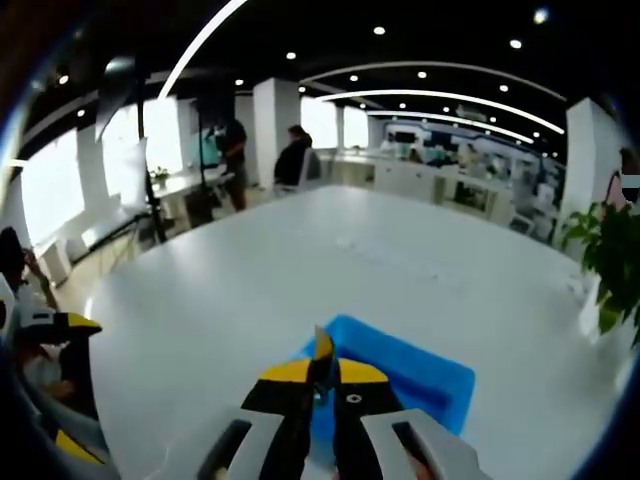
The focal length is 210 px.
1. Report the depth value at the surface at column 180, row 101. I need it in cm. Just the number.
240
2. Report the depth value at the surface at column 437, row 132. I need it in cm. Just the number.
389
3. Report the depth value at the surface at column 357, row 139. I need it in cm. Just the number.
507
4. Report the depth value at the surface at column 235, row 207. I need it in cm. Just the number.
225
